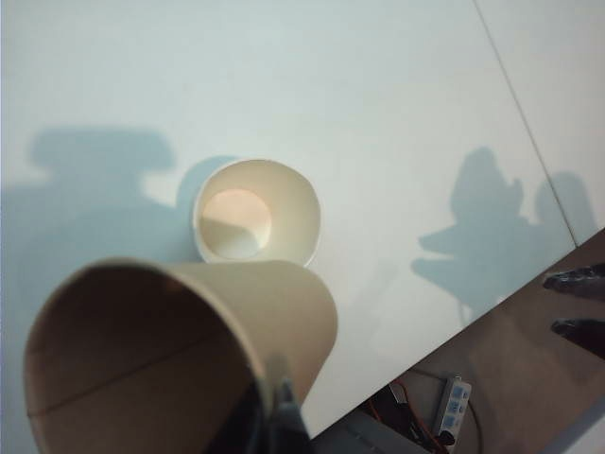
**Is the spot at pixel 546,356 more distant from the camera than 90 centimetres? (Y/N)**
Y

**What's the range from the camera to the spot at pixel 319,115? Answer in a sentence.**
Seen from the camera, the spot at pixel 319,115 lies at a depth of 36.5 centimetres.

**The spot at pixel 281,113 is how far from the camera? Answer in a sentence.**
The distance from the camera to the spot at pixel 281,113 is 35.4 centimetres.

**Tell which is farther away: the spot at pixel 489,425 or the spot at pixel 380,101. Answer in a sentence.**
Between the spot at pixel 489,425 and the spot at pixel 380,101, the greater distance from the camera belongs to the spot at pixel 489,425.

